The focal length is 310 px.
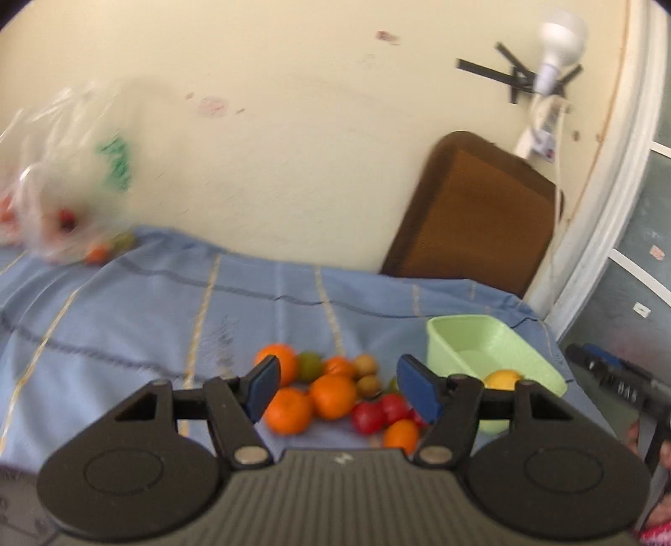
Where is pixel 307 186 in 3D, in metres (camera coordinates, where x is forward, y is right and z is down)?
(0.439, -0.053, -0.149)

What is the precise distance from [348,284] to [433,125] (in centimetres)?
28.5

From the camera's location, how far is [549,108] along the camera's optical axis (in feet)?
1.262

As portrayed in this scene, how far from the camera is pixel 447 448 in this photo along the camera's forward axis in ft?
0.199

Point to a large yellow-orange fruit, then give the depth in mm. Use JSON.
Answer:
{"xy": [503, 378], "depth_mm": 293}

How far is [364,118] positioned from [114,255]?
0.393 m

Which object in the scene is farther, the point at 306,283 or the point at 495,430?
the point at 306,283

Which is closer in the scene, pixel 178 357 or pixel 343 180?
pixel 178 357

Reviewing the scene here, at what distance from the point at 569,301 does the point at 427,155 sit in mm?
471

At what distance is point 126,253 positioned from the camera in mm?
341

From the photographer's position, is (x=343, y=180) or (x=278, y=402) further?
(x=343, y=180)

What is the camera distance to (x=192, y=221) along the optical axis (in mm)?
424

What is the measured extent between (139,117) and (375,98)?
1.109 feet

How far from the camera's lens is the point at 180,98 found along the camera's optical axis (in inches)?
12.69

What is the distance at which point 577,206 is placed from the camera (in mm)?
568

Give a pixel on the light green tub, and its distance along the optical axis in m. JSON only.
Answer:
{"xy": [491, 335], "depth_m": 0.428}

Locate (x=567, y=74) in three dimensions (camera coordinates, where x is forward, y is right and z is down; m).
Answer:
(0.393, 0.454, -0.435)

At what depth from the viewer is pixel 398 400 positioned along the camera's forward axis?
267mm

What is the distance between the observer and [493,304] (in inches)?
23.36
